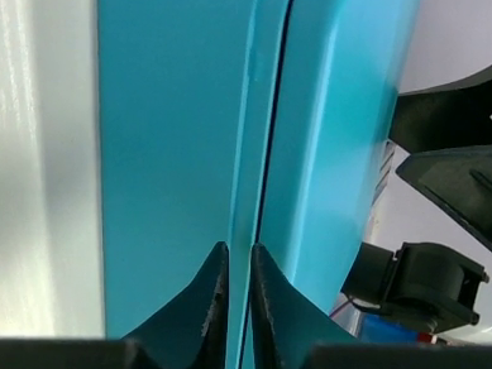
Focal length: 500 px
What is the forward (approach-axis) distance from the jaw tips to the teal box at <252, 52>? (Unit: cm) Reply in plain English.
Along the gripper's pointing direction, the teal box at <252, 52> lies ahead of the fingertips by 3.1 cm.
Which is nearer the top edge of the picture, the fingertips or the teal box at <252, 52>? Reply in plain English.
The teal box at <252, 52> is nearer the top of the picture than the fingertips.
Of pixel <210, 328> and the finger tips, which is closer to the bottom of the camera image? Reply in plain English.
Pixel <210, 328> is nearer the bottom of the camera image than the finger tips.
